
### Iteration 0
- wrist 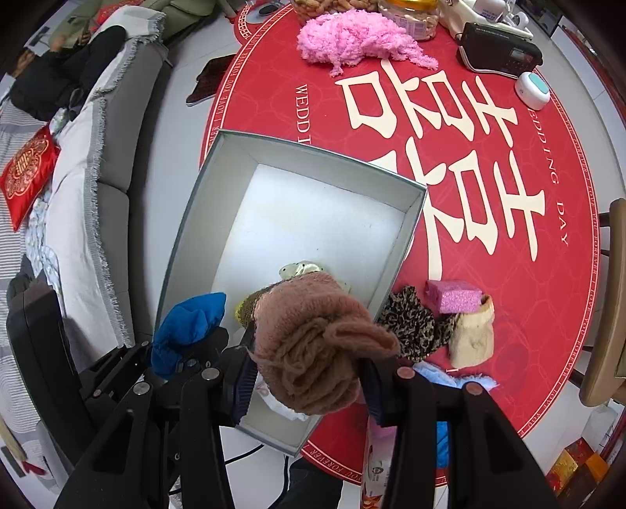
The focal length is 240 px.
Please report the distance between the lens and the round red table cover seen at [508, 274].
~23 centimetres

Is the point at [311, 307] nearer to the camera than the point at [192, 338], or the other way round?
the point at [311, 307]

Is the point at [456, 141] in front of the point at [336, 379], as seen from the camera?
no

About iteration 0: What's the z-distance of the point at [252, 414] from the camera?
~24 centimetres


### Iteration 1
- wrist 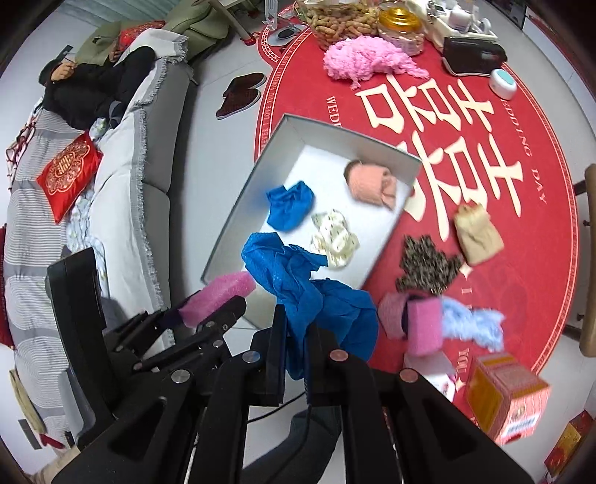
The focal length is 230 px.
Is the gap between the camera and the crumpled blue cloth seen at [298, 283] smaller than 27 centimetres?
yes

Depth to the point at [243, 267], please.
~41 centimetres


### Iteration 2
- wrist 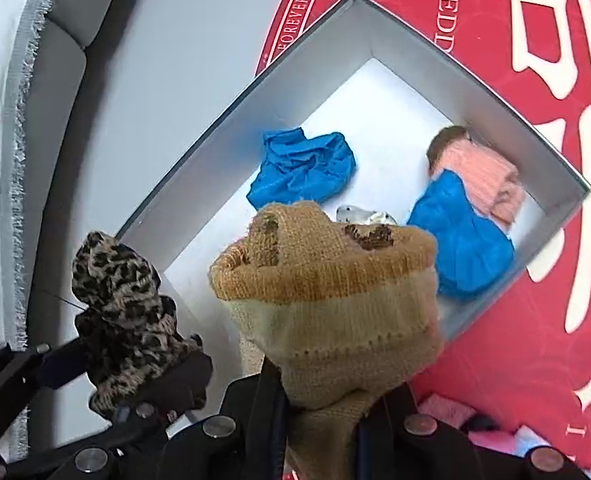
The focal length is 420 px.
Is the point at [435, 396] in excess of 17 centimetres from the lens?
yes

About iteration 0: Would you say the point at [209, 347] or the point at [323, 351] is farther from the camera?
the point at [209, 347]

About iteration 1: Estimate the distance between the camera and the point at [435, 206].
~30 centimetres

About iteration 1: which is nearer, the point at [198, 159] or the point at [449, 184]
the point at [449, 184]

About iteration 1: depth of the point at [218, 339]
~14 centimetres

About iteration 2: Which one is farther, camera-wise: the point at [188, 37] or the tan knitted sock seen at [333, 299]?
the point at [188, 37]

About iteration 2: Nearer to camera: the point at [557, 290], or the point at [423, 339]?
the point at [423, 339]

